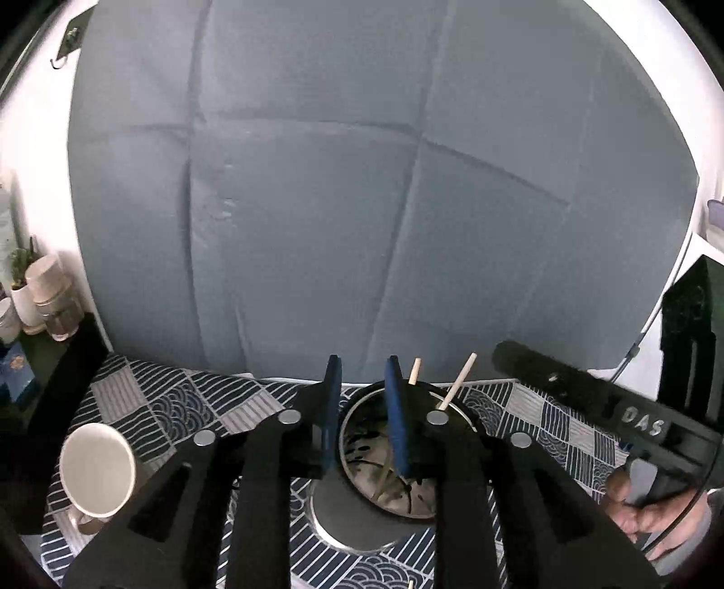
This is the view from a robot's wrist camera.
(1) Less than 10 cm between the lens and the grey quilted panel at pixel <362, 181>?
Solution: No
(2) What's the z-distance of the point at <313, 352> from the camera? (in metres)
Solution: 0.331 m
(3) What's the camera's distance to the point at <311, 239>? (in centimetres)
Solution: 24.8 cm
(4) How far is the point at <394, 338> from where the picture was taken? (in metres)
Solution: 0.332 m
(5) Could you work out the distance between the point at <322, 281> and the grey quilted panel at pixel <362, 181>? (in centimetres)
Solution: 10.5 cm
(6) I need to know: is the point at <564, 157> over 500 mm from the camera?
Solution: No
